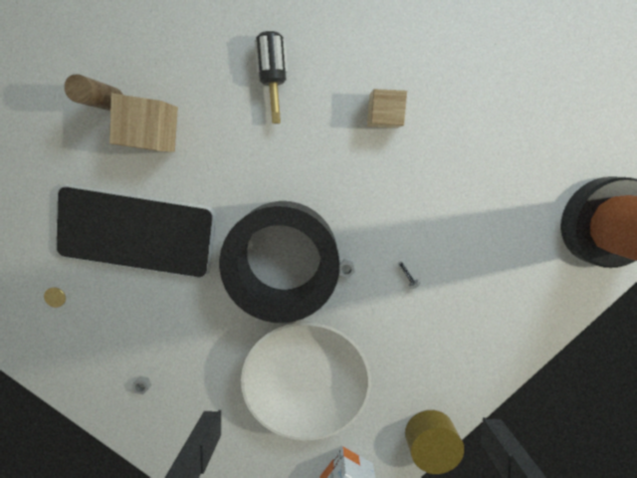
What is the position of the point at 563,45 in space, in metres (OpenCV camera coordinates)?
(0.229, -0.181, 0.362)

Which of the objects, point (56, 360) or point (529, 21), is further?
point (56, 360)

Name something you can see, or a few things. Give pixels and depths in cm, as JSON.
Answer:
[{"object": "cube", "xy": [386, 108], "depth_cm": 34.4}, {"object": "bolt", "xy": [408, 275], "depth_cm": 39.7}, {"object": "screwdriver", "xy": [272, 67], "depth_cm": 34.1}, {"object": "nut", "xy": [349, 272], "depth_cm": 39.9}, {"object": "phone", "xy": [134, 231], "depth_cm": 38.7}, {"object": "bowl", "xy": [306, 381], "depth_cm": 42.5}]

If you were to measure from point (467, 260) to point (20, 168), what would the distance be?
45.8 centimetres

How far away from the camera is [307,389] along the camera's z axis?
0.43m

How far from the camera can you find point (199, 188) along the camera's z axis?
38.7cm

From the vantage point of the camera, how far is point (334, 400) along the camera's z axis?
0.42 meters

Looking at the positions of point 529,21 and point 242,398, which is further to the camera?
point 242,398

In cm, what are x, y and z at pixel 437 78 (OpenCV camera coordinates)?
(11.3, -15.2, 36.8)

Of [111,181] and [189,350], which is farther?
[189,350]

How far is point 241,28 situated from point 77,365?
0.39 meters

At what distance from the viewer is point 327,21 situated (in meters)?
0.36

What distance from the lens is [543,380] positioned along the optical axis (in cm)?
116.9

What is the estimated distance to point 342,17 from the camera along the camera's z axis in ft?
1.17

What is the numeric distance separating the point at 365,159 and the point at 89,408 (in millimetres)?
409

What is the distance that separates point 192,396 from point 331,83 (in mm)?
364

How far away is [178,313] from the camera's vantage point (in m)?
0.41

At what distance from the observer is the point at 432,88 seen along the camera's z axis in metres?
0.37
